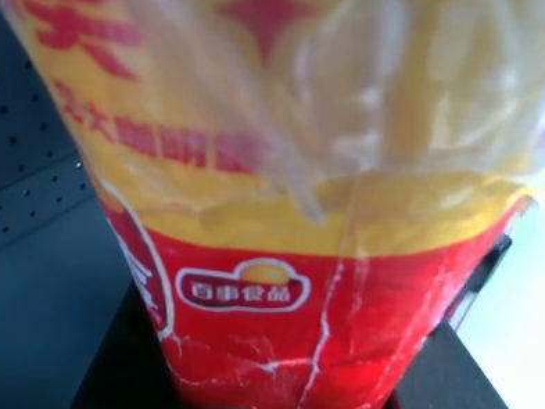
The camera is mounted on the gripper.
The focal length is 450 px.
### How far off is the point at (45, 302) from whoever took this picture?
12.5 inches

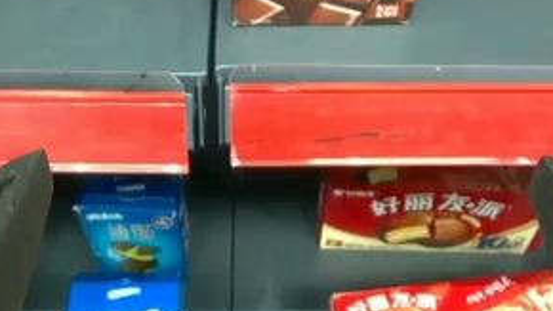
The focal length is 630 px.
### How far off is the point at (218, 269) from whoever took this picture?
28.4 inches

